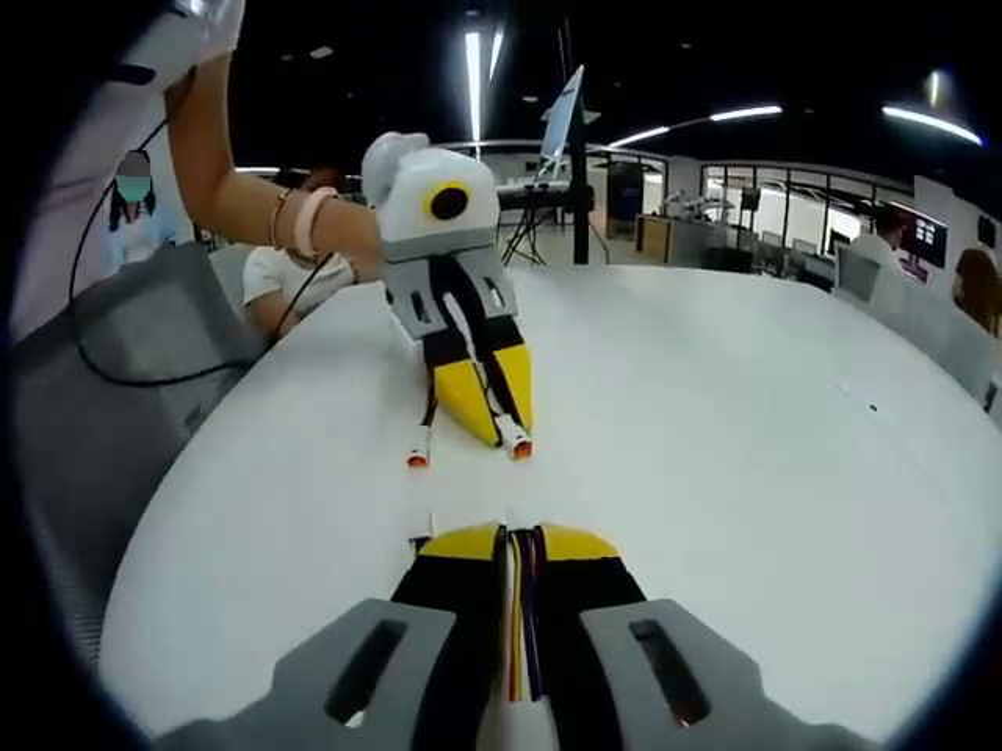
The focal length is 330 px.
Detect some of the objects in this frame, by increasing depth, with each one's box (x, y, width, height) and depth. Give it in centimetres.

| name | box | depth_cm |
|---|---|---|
| pink wristband | [294, 188, 44, 72] | 20.7 |
| computer monitor | [741, 186, 20, 27] | 311.7 |
| wooden cabinet | [636, 214, 37, 49] | 436.9 |

